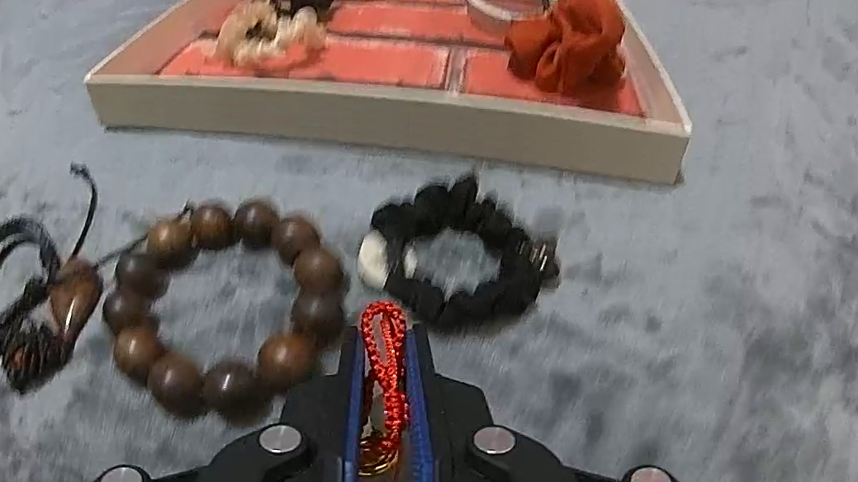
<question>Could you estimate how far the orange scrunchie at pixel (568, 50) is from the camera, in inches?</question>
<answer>10.3 in</answer>
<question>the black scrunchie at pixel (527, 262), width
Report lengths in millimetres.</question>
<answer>56 mm</answer>
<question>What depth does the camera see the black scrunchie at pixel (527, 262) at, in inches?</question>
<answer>7.3 in</answer>
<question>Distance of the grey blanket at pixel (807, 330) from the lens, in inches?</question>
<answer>6.1 in</answer>
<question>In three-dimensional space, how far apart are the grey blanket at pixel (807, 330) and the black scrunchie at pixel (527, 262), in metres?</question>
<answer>0.134 m</answer>
